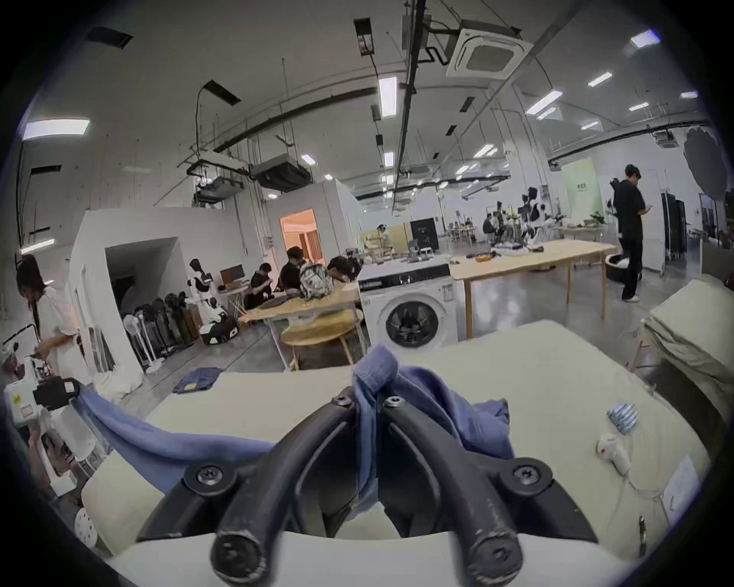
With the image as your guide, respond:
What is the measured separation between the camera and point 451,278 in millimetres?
1266

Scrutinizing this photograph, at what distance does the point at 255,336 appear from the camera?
3131mm

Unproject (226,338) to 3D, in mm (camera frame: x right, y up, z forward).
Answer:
(-2415, -762, 3193)

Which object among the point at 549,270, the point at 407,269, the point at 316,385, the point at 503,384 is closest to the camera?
the point at 503,384

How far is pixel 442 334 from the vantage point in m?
1.406

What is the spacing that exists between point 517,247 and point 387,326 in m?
1.243

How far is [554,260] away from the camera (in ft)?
3.693

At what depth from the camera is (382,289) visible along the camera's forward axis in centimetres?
133.3

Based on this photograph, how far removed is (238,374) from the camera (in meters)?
0.929

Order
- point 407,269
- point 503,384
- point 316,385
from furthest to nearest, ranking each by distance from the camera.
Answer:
1. point 407,269
2. point 316,385
3. point 503,384

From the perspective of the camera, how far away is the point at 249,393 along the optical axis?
0.771 metres

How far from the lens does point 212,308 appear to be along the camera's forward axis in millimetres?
3187

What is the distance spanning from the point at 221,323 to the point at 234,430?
11.042 feet

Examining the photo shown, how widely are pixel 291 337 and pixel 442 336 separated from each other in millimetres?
1164

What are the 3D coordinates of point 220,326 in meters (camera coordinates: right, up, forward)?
(-2.506, -0.560, 3.141)

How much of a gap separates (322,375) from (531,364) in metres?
0.802

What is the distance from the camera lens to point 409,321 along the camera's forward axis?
1.416 meters

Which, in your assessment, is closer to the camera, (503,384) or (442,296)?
(503,384)

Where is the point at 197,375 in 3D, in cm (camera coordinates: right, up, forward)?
(-90.5, -43.6, 87.3)

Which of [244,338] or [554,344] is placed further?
[244,338]

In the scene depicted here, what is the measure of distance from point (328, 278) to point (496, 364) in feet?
4.205

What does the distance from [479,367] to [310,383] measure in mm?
641

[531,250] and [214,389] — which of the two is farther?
[531,250]
